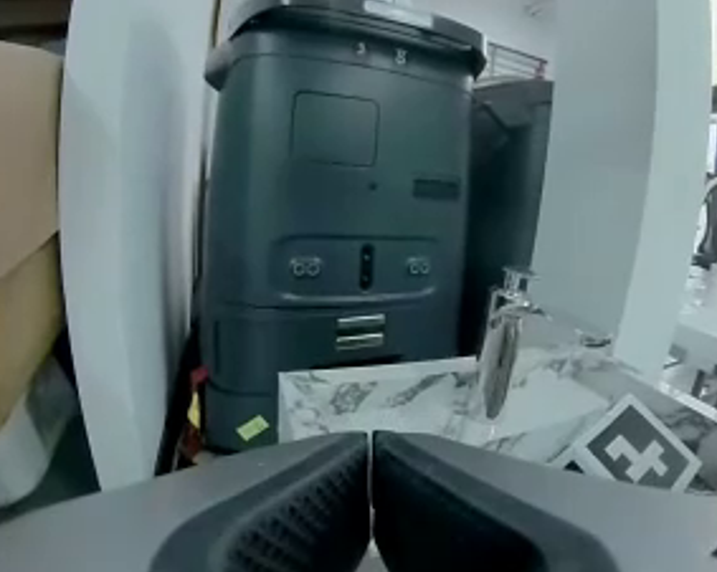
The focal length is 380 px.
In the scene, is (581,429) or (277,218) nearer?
(581,429)

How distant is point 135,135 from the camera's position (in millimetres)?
563

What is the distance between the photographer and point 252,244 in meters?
0.685

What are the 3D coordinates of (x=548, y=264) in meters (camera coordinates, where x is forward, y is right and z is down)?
(0.751, 0.399, -0.040)

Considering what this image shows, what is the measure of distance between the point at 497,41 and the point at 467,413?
220.29 inches

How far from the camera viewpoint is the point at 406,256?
2.564 feet

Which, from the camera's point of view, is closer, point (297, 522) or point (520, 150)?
point (297, 522)

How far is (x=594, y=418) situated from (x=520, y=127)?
814 millimetres

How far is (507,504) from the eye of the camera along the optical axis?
0.069m

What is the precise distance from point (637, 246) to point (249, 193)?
0.678 meters

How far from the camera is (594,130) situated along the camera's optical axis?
1.997 feet

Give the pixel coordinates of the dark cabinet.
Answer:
(333, 226)

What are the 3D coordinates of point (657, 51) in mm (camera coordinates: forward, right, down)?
(453, 488, -371)

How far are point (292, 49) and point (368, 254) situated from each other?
0.410 meters

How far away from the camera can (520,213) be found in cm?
101.8

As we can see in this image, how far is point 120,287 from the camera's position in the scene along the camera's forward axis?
21.80 inches

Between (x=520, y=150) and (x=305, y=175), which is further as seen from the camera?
(x=520, y=150)

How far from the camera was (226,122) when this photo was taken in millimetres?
655
